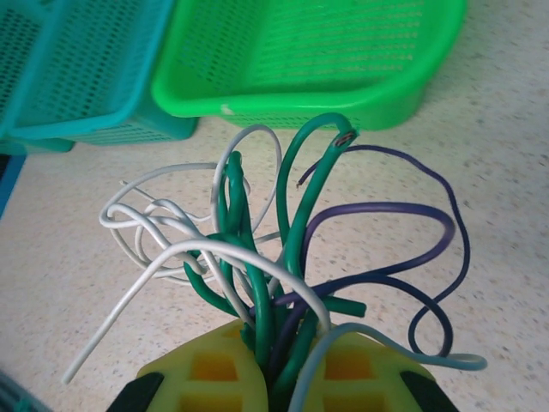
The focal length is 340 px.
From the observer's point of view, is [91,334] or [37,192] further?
[37,192]

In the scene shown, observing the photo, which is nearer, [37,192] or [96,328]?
[96,328]

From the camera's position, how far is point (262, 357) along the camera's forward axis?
69 millimetres

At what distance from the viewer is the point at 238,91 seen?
0.379 meters

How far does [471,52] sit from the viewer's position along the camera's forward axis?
0.278 meters

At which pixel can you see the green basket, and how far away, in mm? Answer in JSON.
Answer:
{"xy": [326, 51], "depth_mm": 346}

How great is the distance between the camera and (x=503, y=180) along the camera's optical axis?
239mm

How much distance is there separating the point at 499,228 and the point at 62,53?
0.563m

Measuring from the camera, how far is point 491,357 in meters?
0.212

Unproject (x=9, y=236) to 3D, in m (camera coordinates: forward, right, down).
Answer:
(0.552, -0.442, 0.045)

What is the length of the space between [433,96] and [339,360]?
274 mm

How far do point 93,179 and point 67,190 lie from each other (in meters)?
0.061

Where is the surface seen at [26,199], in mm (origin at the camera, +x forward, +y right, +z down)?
(564, -424, -17)

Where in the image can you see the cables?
(257, 257)

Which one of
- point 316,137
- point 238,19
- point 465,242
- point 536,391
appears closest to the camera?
point 536,391

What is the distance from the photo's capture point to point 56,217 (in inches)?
19.74

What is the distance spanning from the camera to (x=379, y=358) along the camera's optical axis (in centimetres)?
6.7

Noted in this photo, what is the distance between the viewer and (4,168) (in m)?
0.657

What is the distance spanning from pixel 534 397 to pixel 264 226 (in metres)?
0.227
